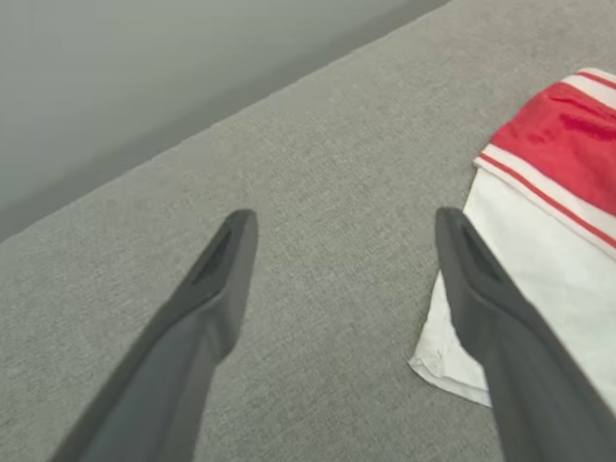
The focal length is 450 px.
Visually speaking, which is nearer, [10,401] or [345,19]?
[10,401]

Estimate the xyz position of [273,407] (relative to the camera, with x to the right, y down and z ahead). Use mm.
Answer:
(-16, 84, 223)

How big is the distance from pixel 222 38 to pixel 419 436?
16.52 inches

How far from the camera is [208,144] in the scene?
0.31 meters

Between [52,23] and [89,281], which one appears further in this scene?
[52,23]

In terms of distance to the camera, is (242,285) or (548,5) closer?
(242,285)

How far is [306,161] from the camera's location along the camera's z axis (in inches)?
11.15

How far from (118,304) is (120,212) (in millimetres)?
64

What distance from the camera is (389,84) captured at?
1.010 feet

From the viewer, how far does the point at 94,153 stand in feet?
1.72

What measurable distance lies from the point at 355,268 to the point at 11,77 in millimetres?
368

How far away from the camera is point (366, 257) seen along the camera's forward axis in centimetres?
24.7

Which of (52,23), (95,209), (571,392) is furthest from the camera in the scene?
(52,23)

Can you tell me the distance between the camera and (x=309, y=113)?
0.31 metres

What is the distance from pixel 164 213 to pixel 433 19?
0.25 metres

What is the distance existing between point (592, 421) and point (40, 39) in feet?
1.52

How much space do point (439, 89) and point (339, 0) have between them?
0.26 m

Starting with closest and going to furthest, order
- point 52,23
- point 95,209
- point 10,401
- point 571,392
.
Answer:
point 571,392
point 10,401
point 95,209
point 52,23

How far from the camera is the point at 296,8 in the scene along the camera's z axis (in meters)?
0.48

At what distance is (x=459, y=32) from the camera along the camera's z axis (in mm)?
325

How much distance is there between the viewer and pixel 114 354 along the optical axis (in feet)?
0.80

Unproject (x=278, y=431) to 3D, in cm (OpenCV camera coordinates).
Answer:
(-1.4, 9.4, 21.9)

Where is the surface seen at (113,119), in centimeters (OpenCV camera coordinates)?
(-21.5, -12.4, 49.5)
